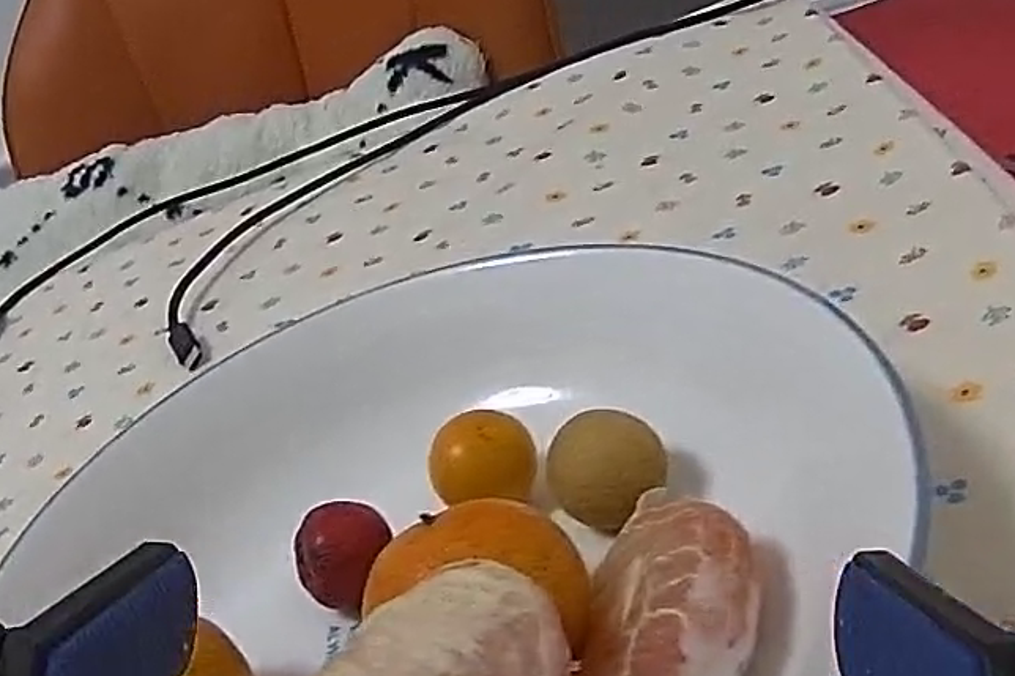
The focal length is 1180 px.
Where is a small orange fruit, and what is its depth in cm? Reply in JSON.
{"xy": [479, 453], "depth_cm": 25.7}
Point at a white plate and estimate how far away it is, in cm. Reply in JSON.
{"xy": [787, 418], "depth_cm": 23.3}
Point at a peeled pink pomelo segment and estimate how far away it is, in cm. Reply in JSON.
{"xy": [673, 602], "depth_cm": 19.5}
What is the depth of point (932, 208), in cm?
32.5
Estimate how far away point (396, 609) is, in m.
0.20
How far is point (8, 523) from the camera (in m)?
0.35
